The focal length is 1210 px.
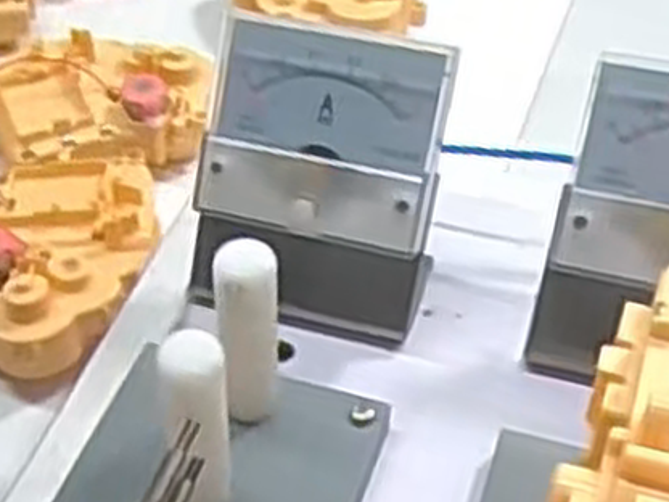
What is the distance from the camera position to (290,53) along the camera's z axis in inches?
12.92

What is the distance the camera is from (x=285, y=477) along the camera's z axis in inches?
11.67

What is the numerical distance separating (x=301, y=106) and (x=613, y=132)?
3.16 inches

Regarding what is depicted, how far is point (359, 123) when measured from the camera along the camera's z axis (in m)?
0.328

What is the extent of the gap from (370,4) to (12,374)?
0.246 metres

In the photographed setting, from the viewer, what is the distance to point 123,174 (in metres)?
0.453

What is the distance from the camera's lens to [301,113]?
0.329 metres

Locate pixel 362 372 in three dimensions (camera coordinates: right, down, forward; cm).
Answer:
(0.8, 3.4, 33.4)

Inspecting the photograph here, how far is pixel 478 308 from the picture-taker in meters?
0.355

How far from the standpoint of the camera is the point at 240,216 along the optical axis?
0.335m

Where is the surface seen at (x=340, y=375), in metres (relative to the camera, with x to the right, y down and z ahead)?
(0.001, 0.034, 0.333)

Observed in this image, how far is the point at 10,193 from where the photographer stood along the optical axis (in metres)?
0.456

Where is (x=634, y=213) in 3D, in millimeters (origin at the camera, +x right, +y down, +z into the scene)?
(75, -9, 315)

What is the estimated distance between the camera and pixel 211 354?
0.845ft

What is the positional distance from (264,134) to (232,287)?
69 millimetres

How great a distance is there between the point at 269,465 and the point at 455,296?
3.51 inches
